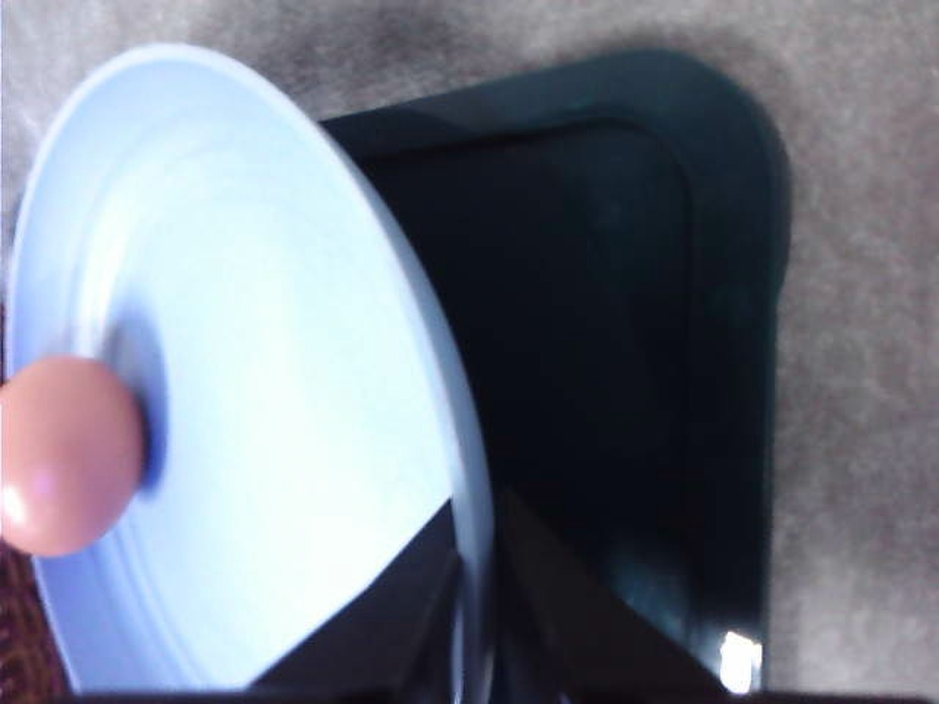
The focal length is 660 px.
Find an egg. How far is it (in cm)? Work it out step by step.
Position in the image: (69, 417)
Opposite edges: (72, 357), (72, 550)
Apparent span = 550 - 357 = 193 px
Real span ≈ 5.5 cm
Distance = focal length * real span / apparent span = 660 * 5.5 / 193 = 18.8 cm
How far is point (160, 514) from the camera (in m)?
0.206
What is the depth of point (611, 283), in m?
0.113
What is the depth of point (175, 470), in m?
0.198
